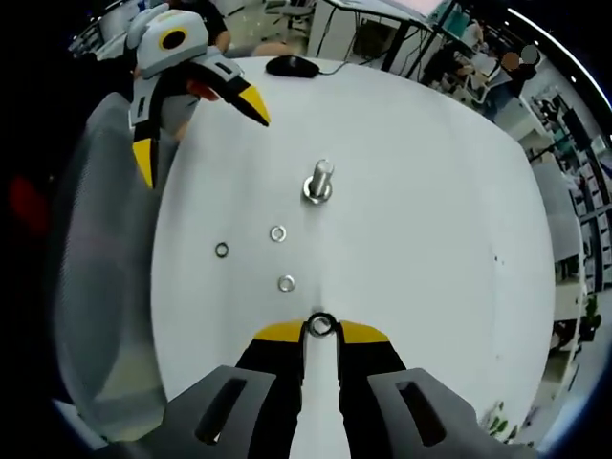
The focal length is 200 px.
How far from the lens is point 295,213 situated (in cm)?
24.7

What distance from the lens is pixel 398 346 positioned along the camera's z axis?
22.0 centimetres

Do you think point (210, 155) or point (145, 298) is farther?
point (210, 155)

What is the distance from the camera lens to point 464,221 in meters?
0.282

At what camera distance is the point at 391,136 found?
30.2cm

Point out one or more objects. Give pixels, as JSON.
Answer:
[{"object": "small silver metal washer", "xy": [313, 326]}]

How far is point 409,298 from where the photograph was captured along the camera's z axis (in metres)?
0.237

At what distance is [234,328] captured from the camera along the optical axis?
0.205 metres

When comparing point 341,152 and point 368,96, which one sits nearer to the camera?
point 341,152

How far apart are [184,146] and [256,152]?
127 mm

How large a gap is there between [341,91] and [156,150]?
33.4 centimetres

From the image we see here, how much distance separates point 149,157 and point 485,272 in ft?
1.637

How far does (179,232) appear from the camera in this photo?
0.729ft

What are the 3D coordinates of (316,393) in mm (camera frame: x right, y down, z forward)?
(5, 196, 194)

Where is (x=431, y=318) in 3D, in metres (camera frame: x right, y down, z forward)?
(0.168, 0.120, 0.234)

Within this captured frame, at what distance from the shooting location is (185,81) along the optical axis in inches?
6.24

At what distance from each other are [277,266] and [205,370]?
0.168m
